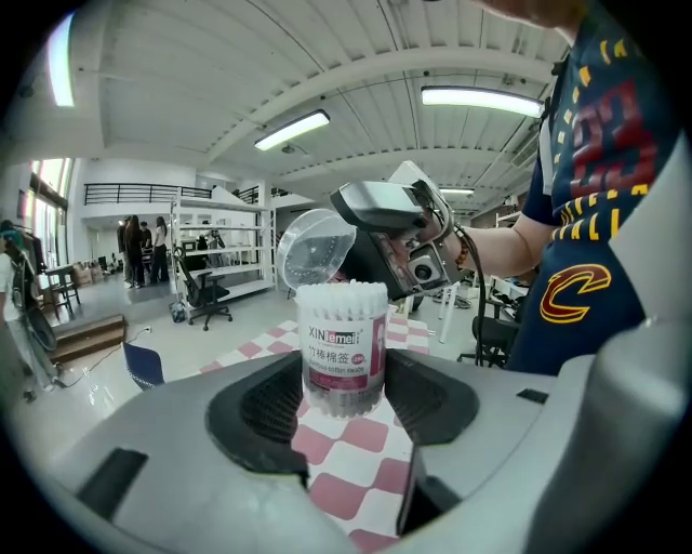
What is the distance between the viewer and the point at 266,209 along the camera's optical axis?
344.1 centimetres

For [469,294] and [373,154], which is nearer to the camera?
[373,154]

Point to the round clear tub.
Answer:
[342,352]

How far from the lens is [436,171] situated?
3.26m

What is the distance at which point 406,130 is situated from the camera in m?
1.96

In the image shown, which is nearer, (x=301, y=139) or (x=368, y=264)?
(x=368, y=264)

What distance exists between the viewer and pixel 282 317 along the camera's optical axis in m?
2.45

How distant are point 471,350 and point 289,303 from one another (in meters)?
3.03

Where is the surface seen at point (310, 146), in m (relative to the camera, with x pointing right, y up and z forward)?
(-0.619, 2.389, 2.578)

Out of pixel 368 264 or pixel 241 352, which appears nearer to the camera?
pixel 368 264

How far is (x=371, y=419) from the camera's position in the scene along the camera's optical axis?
0.29m

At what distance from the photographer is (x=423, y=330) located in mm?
661

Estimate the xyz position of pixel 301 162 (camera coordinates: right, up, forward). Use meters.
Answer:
(-0.973, 2.531, 3.241)

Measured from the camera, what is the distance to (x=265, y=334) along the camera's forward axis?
59.8cm

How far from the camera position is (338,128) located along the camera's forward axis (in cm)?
204.3

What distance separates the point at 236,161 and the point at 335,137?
7.378 feet

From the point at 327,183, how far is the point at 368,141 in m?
2.34

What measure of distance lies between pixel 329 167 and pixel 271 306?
3221mm
